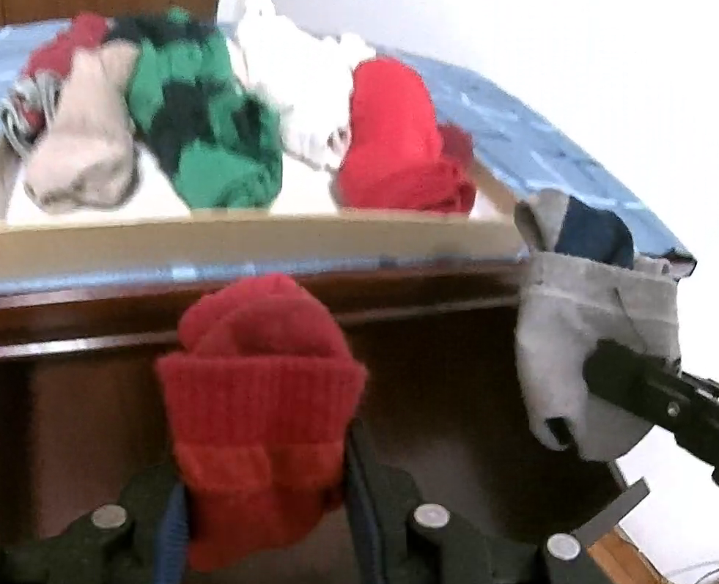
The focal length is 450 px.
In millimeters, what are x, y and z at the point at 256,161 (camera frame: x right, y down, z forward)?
(-44, -58, 188)

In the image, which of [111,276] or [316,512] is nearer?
[316,512]

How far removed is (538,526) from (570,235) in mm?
258

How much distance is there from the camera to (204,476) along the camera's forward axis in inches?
3.27

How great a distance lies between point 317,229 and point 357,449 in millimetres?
111

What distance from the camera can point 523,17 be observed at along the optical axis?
693 millimetres

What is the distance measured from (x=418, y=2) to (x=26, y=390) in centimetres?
100.2

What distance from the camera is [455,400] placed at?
1.211ft

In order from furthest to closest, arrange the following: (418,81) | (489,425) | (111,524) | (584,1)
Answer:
(584,1) → (489,425) → (418,81) → (111,524)

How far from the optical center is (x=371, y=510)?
80 millimetres

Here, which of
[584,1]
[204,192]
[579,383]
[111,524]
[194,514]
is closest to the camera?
[111,524]

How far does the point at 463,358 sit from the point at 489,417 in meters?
0.062

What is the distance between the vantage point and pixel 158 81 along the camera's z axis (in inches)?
6.99

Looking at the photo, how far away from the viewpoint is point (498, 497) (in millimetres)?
312

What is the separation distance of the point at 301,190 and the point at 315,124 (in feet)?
0.128

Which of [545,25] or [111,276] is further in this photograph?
[545,25]

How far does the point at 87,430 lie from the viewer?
244mm

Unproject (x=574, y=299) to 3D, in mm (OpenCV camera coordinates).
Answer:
(76, 2, 144)

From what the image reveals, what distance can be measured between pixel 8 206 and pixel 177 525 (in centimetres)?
18.2

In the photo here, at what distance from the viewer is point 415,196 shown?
21.2 cm

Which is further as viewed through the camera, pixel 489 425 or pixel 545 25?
pixel 545 25

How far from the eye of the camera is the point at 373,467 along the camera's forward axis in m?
0.093

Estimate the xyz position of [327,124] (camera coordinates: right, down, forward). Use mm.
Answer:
(-15, -95, 242)
